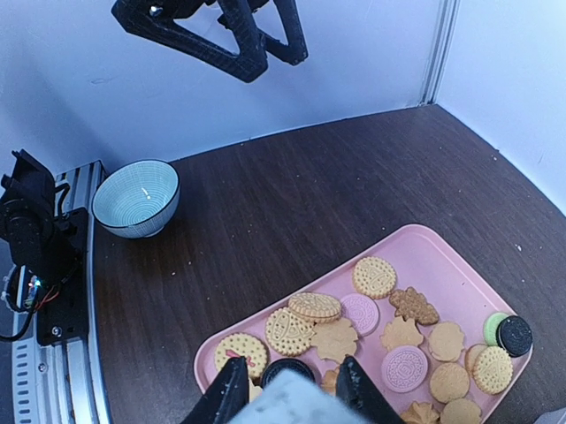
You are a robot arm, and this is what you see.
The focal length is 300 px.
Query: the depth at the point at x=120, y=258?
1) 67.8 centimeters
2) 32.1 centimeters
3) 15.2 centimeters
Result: 2)
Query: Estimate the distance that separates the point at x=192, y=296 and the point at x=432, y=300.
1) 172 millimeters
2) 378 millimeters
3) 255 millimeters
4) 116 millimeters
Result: 3)
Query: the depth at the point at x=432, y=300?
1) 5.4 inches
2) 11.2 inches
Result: 2)
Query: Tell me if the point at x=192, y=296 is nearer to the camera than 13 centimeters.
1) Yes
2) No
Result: 2)
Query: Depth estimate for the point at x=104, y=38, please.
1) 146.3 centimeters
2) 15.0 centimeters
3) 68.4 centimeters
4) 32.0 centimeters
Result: 4)
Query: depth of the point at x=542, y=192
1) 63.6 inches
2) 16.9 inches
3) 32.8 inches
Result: 2)
